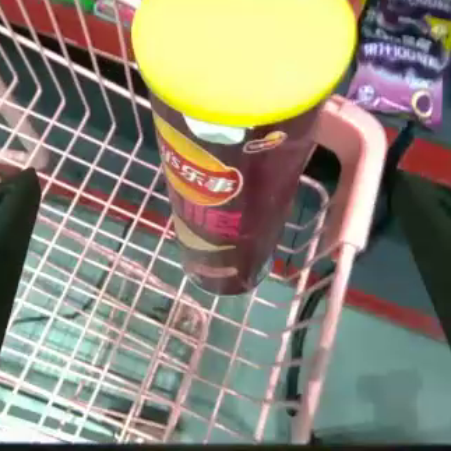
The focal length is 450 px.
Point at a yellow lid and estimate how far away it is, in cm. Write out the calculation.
Pixel: (246, 20)
Edge pixels: (133, 39), (355, 39)
Apparent size = 355 - 133 = 222 px
True size ≈ 7.1 cm
Depth = focal length * true size / apparent size = 450 * 7.1 / 222 = 14.4 cm
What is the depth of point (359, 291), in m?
0.866
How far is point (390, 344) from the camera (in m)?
0.922
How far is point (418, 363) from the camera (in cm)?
91.9
